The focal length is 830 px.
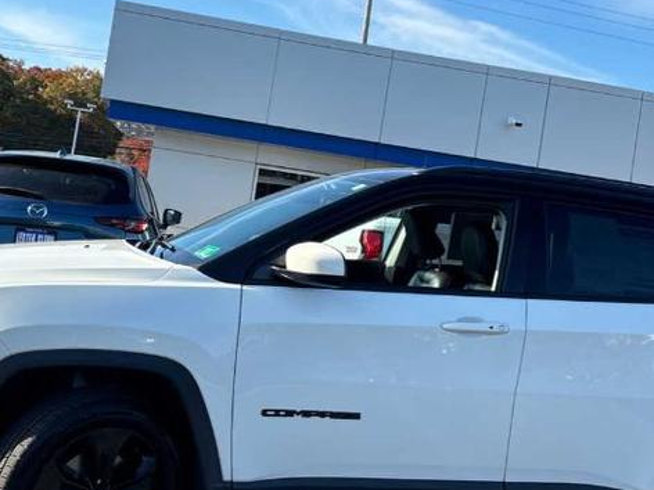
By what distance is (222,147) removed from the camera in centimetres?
2017

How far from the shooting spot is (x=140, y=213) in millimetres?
6826

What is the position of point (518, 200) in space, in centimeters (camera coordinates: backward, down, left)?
(-359, -20, -82)

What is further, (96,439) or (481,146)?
(481,146)

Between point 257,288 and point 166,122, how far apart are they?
55.1 ft

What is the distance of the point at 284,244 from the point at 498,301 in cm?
89

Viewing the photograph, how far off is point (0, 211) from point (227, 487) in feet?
13.7

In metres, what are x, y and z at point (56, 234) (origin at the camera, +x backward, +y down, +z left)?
(-6.50, -0.09, 2.12)

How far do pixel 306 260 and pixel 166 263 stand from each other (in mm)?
598

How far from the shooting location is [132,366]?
120 inches

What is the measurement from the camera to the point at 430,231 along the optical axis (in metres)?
3.74

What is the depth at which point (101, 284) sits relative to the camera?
3067 mm

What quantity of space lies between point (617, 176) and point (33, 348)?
19.7 metres

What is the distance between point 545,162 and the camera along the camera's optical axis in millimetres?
20854

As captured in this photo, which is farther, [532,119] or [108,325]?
[532,119]

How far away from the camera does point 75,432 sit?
3056 mm

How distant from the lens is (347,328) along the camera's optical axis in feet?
10.5

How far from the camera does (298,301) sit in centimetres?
317

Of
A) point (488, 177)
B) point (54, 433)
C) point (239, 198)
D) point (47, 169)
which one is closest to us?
point (54, 433)

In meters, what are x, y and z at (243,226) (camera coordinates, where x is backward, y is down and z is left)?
(-3.60, -0.08, 0.36)

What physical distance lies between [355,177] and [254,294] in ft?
3.06

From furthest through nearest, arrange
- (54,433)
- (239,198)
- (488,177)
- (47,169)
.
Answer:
(239,198), (47,169), (488,177), (54,433)

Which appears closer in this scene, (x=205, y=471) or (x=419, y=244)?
(x=205, y=471)
